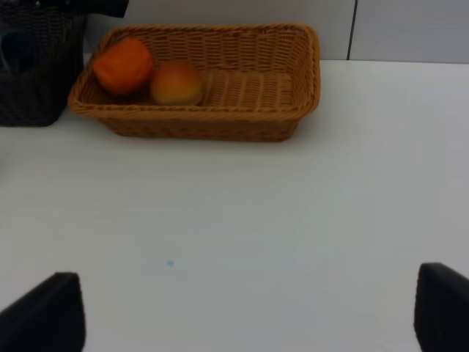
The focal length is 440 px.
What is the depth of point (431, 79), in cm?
64.4
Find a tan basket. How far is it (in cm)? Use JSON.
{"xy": [259, 69], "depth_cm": 66.1}
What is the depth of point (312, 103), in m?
0.504
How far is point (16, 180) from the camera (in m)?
0.537
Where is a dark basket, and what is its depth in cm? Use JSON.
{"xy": [33, 97], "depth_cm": 55.8}
